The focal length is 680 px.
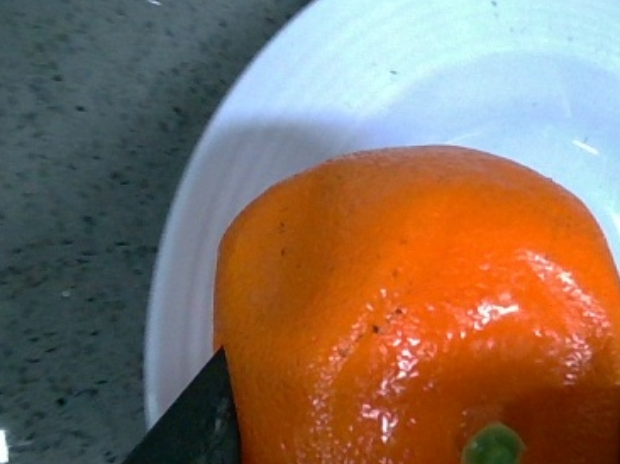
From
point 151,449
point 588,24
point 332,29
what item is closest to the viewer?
point 151,449

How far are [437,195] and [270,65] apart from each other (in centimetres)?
7.6

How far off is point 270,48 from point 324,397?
0.09 metres

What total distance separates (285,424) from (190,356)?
68 millimetres

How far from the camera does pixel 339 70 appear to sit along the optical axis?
154mm

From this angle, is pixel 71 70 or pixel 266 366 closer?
pixel 266 366

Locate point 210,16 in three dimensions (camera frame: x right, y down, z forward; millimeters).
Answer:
(-26, -57, 180)

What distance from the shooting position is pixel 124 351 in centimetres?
16.7

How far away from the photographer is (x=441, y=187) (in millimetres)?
84

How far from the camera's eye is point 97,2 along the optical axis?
17.1 cm

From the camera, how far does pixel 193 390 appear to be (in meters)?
0.08

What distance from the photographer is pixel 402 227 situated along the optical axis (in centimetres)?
8.0

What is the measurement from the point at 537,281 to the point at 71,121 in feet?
0.41

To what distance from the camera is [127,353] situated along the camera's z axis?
168mm

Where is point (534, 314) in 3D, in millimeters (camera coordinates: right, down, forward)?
(26, 10, 78)

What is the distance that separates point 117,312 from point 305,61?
0.07 m

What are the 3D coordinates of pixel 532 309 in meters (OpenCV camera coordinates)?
(0.026, 0.009, 0.078)

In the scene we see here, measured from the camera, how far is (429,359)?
0.251ft

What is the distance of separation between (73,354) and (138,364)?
15 millimetres

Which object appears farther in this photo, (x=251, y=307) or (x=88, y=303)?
(x=88, y=303)

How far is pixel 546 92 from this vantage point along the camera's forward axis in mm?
181

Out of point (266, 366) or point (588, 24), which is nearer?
point (266, 366)

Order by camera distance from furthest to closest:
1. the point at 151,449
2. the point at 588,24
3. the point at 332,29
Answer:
the point at 588,24, the point at 332,29, the point at 151,449
